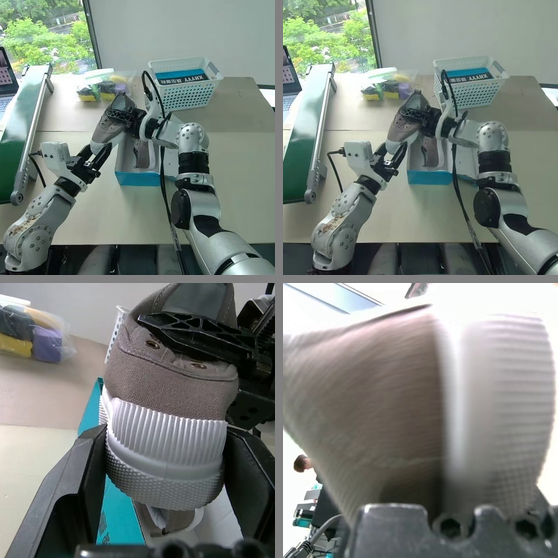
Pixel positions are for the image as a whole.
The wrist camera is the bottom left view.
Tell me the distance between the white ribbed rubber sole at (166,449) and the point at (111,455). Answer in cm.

2.0 cm.

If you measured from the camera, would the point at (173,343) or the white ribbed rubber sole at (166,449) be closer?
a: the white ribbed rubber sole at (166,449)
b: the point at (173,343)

a

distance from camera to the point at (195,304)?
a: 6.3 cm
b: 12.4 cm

b

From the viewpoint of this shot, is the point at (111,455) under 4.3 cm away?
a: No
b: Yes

a

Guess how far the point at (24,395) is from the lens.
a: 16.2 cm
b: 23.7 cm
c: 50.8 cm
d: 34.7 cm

d

